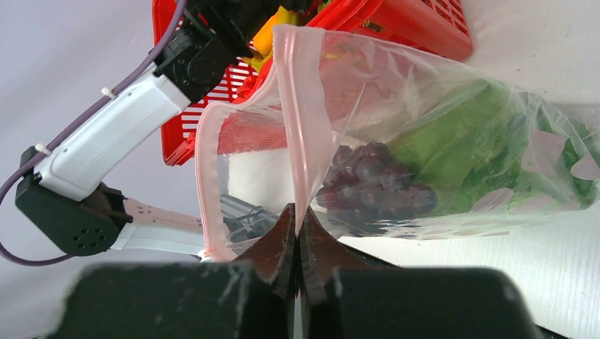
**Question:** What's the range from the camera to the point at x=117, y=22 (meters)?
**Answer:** 0.715

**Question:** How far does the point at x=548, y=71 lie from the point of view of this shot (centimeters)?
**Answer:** 30.1

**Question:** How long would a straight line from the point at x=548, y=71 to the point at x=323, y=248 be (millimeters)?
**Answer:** 343

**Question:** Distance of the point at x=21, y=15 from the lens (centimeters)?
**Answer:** 63.5

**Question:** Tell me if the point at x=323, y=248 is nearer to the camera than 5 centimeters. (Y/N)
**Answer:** N

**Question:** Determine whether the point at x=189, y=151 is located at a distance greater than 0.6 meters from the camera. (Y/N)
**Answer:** N

